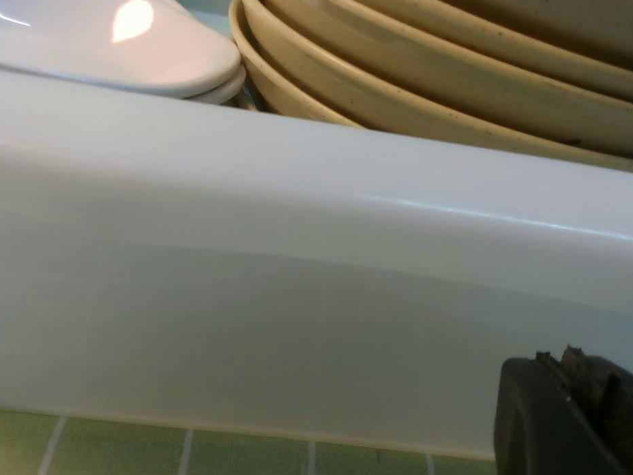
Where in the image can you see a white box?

x=294, y=232

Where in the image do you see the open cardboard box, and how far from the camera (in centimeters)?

I can't spot any open cardboard box.

